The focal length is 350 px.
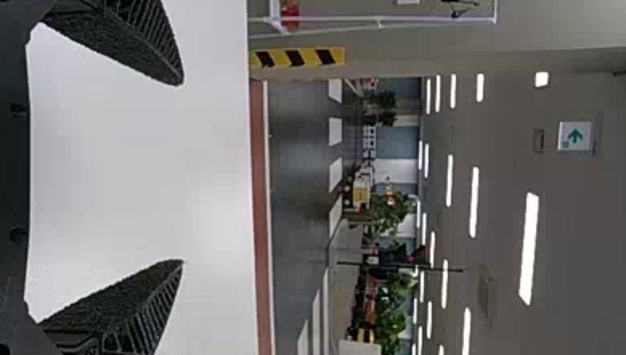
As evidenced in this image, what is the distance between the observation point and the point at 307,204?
495.9 cm

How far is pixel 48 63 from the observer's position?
0.858ft

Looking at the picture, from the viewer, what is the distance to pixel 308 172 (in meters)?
5.082

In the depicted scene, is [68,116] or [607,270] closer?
[68,116]

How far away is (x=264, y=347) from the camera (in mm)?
3225

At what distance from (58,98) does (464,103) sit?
775.8 cm

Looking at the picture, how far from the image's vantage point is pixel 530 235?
3.792 meters

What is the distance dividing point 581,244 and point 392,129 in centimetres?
901.1

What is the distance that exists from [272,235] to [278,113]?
3.991ft

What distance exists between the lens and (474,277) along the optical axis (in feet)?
20.147

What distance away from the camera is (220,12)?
1.669 ft

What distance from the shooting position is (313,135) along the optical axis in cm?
529.1

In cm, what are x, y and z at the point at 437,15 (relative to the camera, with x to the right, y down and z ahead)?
(69.6, -90.8, 190.2)

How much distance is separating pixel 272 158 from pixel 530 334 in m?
3.424

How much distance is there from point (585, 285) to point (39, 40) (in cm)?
366.3

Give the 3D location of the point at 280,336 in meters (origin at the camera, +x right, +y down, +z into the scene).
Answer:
(-0.348, 1.693, 3.725)

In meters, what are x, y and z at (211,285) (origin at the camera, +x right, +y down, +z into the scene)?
(-0.146, 0.155, 0.506)

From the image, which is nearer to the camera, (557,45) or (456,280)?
(557,45)

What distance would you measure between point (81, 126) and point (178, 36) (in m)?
0.180

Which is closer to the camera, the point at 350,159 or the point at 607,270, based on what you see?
the point at 607,270

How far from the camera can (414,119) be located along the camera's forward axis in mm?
11621

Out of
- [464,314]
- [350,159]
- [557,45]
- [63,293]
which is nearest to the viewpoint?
[63,293]

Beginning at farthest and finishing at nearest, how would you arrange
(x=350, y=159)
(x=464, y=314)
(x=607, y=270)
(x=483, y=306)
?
(x=350, y=159), (x=464, y=314), (x=483, y=306), (x=607, y=270)
